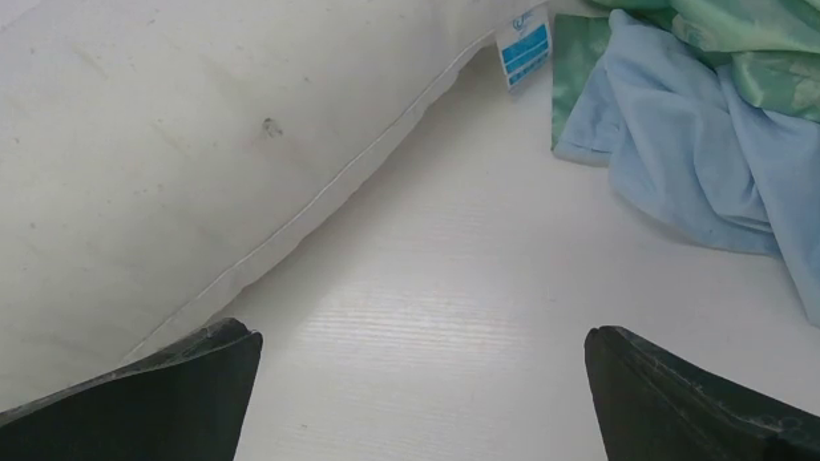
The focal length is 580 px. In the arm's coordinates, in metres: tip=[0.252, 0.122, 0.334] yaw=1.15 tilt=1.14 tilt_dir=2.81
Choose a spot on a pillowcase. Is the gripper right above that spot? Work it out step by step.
Pillowcase: at (774, 120)
Going straight down, the gripper lands at: (496, 389)
Offset right in the picture ≈ 0.219 m
Offset up in the picture ≈ 0.199 m
Picture right, in the arm's axes = (cos(yaw), sin(yaw)) = (cos(1.15), sin(1.15)) = (0.408, 0.913)
Picture up, in the arm's axes = (-sin(yaw), cos(yaw)) = (-0.913, 0.408)
Move = offset right · picture right + offset up · picture up = 0.219 · (0.408, 0.913) + 0.199 · (-0.913, 0.408) = (-0.092, 0.281) m
Goal = tip + move = (0.252, 0.122) + (-0.092, 0.281) = (0.160, 0.403) m
Distance to move = √((-0.092)² + 0.281²) = 0.296 m
Lined up (within 0.02 m)? 0.296 ≥ 0.02, so no
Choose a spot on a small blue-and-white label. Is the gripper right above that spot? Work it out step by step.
Small blue-and-white label: at (524, 47)
Going straight down, the gripper lands at: (496, 389)
Offset right in the picture ≈ 0.033 m
Offset up in the picture ≈ 0.274 m
Picture right, in the arm's axes = (cos(yaw), sin(yaw)) = (cos(1.15), sin(1.15)) = (0.408, 0.913)
Picture up, in the arm's axes = (-sin(yaw), cos(yaw)) = (-0.913, 0.408)
Move = offset right · picture right + offset up · picture up = 0.033 · (0.408, 0.913) + 0.274 · (-0.913, 0.408) = (-0.237, 0.142) m
Goal = tip + move = (0.252, 0.122) + (-0.237, 0.142) = (0.015, 0.264) m
Distance to move = √((-0.237)² + 0.142²) = 0.276 m
Lined up (within 0.02 m)? 0.276 ≥ 0.02, so no
